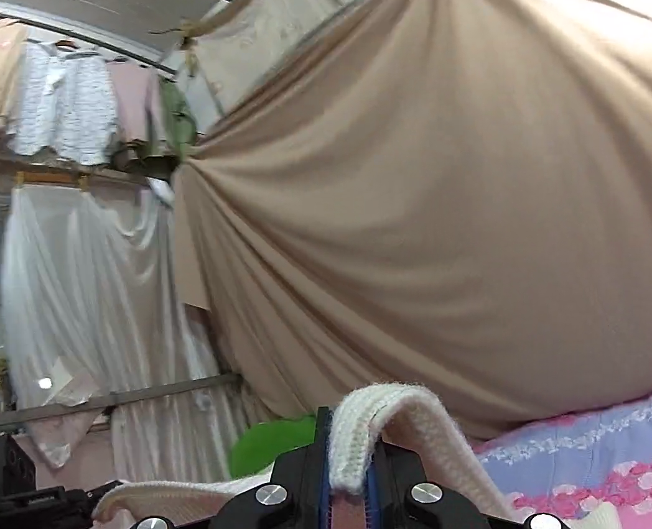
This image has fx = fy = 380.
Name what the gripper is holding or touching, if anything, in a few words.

A cream knitted fabric item

dist point <565, 130> to point <543, 135>? I need it in cm.

4.8

Looking at this photo, what's the depth of point <482, 419>? I need it in cm.

77.3

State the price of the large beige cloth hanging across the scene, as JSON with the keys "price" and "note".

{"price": null, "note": "The price can't be told from the photo."}

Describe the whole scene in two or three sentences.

A large beige cloth is draped across most of the view, with clothes hanging from a bar at the upper left and shiny whitish fabric hanging below them. At the bottom, black gripper fingers hold a cream knitted item. A rounded green object sits behind the gripper, and a blue and pink patterned fabric lies at the lower right.

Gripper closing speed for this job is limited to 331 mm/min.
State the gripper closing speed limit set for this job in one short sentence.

The gripper closing speed limit is 331 mm/min.

Would you say point <543, 135> lies more than 30 centimeters from where the camera is? (yes/no)

yes

